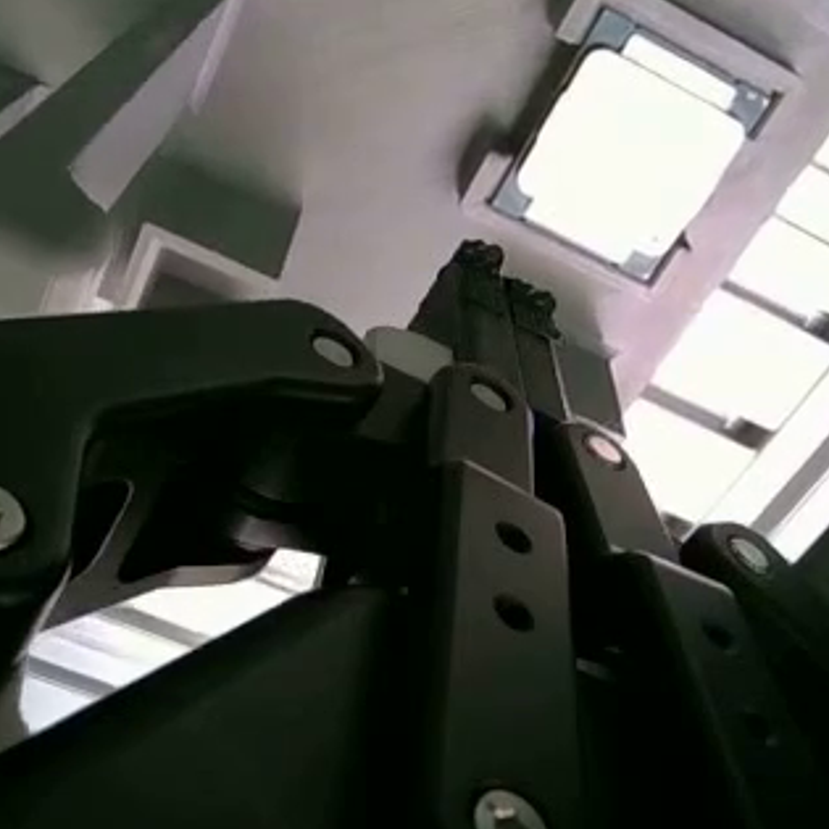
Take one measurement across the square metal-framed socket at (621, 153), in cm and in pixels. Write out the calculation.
Actual size ≈ 6.2 cm
Edge pixels: (567, 253), (695, 17)
Apparent size = √((695 - 567)² + (253 - 17)²) = 268 px
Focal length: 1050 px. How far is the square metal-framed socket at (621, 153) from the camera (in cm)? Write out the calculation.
Distance from the camera = focal length × actual size / apparent size = 1050 × 6.2 / 268 = 24.3 cm
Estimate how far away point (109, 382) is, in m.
0.092
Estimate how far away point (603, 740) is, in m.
0.084
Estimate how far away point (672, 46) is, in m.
0.235
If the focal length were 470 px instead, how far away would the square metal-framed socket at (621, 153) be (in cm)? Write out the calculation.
Distance from the camera = focal length × actual size / apparent size = 470 × 6.2 / 268 = 10.9 cm
